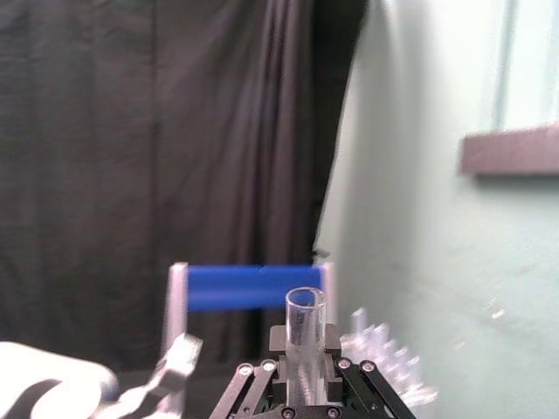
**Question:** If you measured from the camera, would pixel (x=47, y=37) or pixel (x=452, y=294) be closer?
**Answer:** pixel (x=452, y=294)

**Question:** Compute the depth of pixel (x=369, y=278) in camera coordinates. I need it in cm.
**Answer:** 126.6

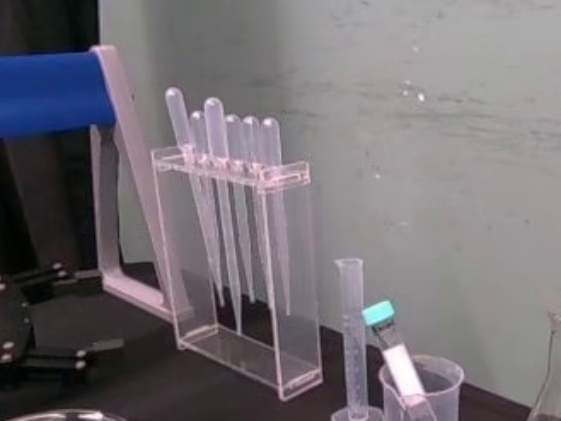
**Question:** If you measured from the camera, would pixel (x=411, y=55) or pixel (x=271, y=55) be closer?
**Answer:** pixel (x=411, y=55)

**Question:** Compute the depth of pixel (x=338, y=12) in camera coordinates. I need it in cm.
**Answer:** 95.5

